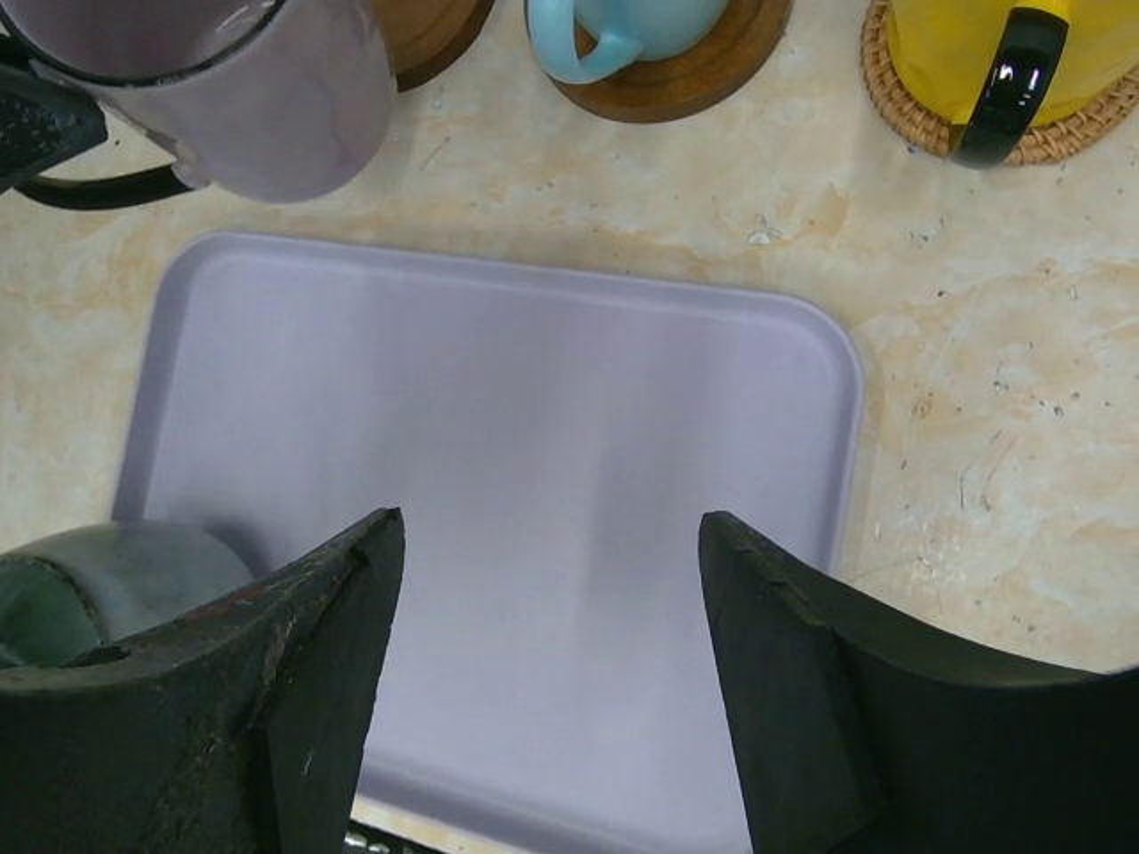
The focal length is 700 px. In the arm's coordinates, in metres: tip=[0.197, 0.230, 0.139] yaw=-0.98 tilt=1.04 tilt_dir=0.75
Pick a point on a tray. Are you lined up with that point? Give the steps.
Tray: pixel (552, 418)
Where the gripper would land if lowered vertically: (637, 532)
Offset right in the image ≈ -0.034 m
Offset up in the image ≈ 0.044 m
Image right, in the arm's axes = (cos(yaw), sin(yaw)) = (cos(-0.98), sin(-0.98)) = (0.557, -0.830)
Image up, in the arm's axes = (-sin(yaw), cos(yaw)) = (0.830, 0.557)
Move = offset right * image right + offset up * image up = -0.034 * (0.557, -0.830) + 0.044 * (0.830, 0.557) = (0.018, 0.053) m
New position = tip + move = (0.197, 0.230) + (0.018, 0.053) = (0.215, 0.283) m
Distance to move = sqrt(0.018^2 + 0.053^2) = 0.056 m
Lined up (within 0.02 m)? 0.056 >= 0.02, so no
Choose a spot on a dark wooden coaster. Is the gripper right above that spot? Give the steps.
Dark wooden coaster: pixel (429, 34)
Where the gripper would land if lowered vertically: (637, 532)
Offset right in the image ≈ -0.086 m
Offset up in the image ≈ 0.212 m
Image right, in the arm's axes = (cos(yaw), sin(yaw)) = (cos(-0.98), sin(-0.98)) = (0.557, -0.830)
Image up, in the arm's axes = (-sin(yaw), cos(yaw)) = (0.830, 0.557)
Move = offset right * image right + offset up * image up = -0.086 * (0.557, -0.830) + 0.212 * (0.830, 0.557) = (0.128, 0.189) m
New position = tip + move = (0.197, 0.230) + (0.128, 0.189) = (0.325, 0.419) m
Distance to move = sqrt(0.128^2 + 0.189^2) = 0.228 m
Lined up (within 0.02 m)? 0.228 >= 0.02, so no
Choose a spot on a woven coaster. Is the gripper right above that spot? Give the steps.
Woven coaster: pixel (1050, 143)
Where the gripper would land if lowered vertically: (637, 532)
Offset right in the image ≈ 0.149 m
Offset up in the image ≈ 0.136 m
Image right, in the arm's axes = (cos(yaw), sin(yaw)) = (cos(-0.98), sin(-0.98)) = (0.557, -0.830)
Image up, in the arm's axes = (-sin(yaw), cos(yaw)) = (0.830, 0.557)
Move = offset right * image right + offset up * image up = 0.149 * (0.557, -0.830) + 0.136 * (0.830, 0.557) = (0.196, -0.048) m
New position = tip + move = (0.197, 0.230) + (0.196, -0.048) = (0.393, 0.182) m
Distance to move = sqrt(0.196^2 + (-0.048)^2) = 0.202 m
Lined up (within 0.02 m)? 0.202 >= 0.02, so no
